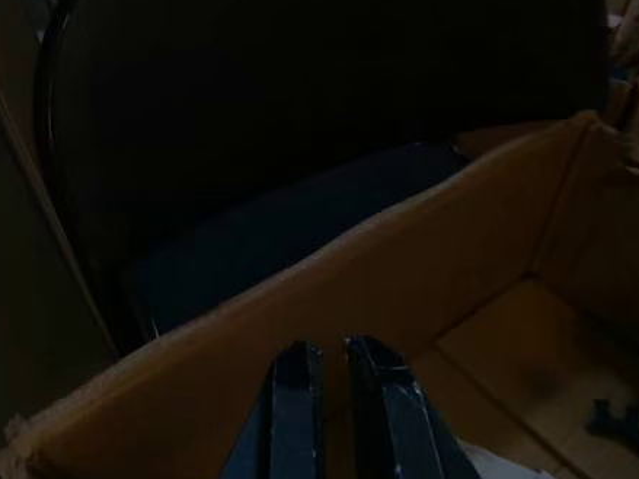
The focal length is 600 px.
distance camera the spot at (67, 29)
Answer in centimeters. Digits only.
32.3
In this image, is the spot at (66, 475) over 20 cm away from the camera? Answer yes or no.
Yes.
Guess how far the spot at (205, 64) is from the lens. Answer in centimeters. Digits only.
35.7
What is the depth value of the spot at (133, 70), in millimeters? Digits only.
341
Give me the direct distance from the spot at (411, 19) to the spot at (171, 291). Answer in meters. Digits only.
0.235
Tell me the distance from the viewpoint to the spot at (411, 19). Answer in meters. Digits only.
0.399
